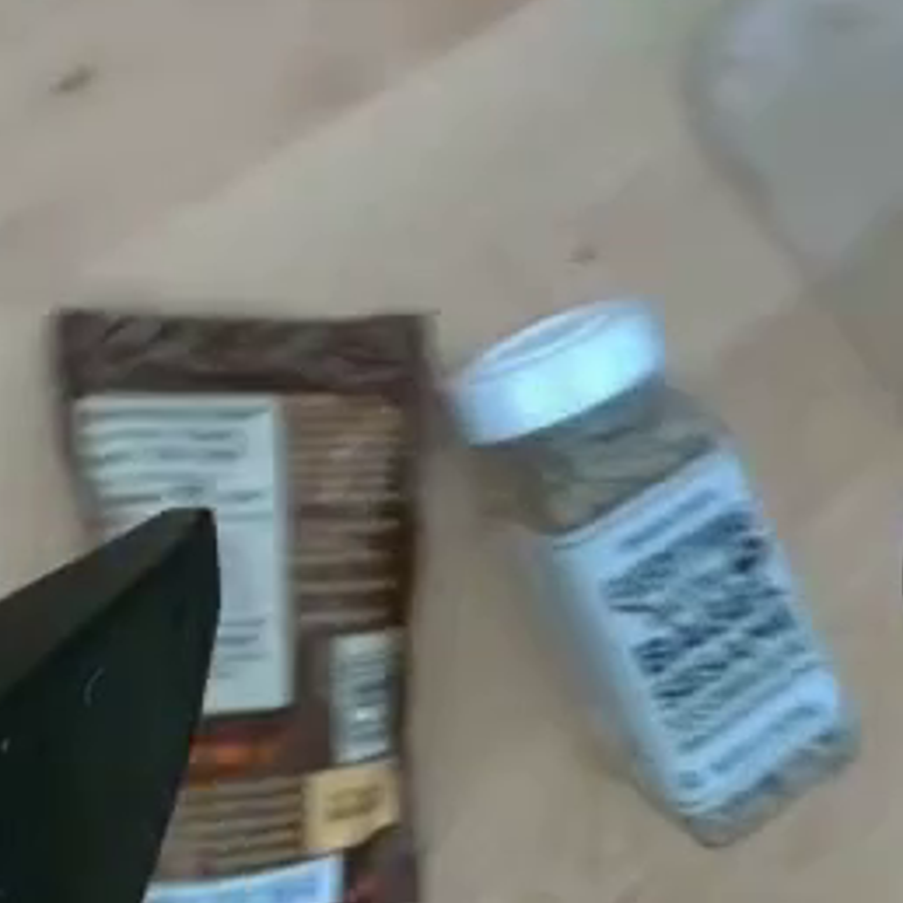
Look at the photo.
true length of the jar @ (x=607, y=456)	10.7 centimetres
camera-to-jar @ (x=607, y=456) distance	21.5 centimetres
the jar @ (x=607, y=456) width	4.6 centimetres
